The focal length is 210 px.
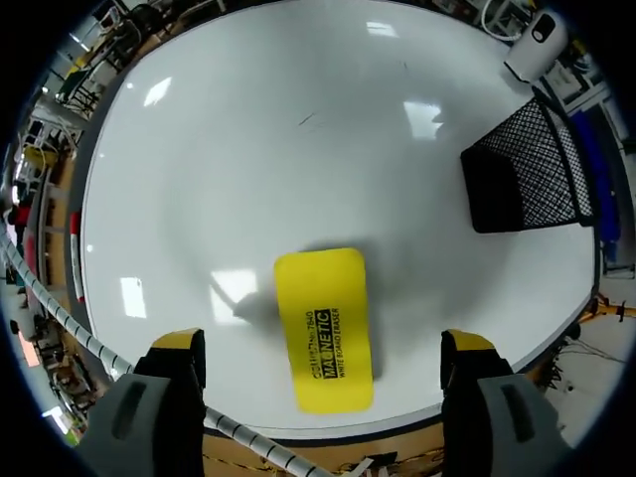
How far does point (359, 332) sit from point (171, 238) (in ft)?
0.519

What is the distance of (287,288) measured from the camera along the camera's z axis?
0.364ft

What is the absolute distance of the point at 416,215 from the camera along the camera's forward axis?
137 mm

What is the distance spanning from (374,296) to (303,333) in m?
0.054

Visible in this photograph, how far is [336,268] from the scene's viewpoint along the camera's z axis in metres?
0.111

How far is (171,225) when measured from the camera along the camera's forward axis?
0.463 ft

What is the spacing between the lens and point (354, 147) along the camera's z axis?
14.0 centimetres

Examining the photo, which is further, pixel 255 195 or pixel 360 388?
pixel 255 195

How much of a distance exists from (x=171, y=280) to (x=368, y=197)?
168mm

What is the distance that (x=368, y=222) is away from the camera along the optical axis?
5.42 inches

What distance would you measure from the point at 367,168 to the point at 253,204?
0.084 m

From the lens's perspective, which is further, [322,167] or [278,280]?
[322,167]

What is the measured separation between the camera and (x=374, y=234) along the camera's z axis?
0.137 m

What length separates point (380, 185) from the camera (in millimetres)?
139

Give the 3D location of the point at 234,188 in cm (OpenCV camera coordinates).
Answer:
(-6.6, -4.0, 14.1)

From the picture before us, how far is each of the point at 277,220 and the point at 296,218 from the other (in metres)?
0.013

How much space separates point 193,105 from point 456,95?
0.269 metres

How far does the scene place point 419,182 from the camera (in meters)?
0.138

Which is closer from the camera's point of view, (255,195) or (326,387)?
(326,387)

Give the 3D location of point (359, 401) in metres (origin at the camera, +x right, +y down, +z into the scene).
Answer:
(0.023, 0.102, 0.104)

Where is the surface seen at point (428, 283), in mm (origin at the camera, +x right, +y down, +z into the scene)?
(76, 29, 135)
